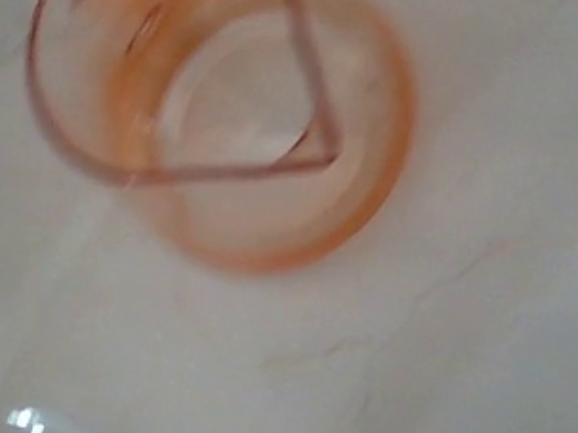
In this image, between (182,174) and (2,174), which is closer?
(182,174)

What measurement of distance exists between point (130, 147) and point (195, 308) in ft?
0.214

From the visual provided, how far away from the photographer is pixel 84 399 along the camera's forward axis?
26.7cm

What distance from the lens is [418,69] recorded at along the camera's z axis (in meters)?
0.250

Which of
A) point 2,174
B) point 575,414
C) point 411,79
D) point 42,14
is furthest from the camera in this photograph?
point 2,174

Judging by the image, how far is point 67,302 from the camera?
276 millimetres

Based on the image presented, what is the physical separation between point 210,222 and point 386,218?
0.201ft

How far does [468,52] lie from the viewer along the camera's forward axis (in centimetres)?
24.6

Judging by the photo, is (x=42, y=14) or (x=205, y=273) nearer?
(x=42, y=14)

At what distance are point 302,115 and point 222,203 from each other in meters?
0.041

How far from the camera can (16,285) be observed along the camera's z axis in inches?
11.20

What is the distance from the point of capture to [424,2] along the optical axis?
254mm

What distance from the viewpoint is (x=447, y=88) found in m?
0.246

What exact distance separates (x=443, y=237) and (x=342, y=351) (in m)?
0.048

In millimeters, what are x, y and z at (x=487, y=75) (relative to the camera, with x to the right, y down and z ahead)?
(62, -45, 243)

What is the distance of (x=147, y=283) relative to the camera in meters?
0.268

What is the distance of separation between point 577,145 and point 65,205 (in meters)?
0.181

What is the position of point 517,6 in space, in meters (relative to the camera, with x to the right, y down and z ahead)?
(0.072, -0.066, 0.244)

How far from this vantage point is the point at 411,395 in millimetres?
234

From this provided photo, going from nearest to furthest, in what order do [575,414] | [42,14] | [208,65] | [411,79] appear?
[42,14] < [575,414] < [411,79] < [208,65]

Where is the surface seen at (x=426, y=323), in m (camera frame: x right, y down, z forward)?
(0.042, 0.033, 0.236)
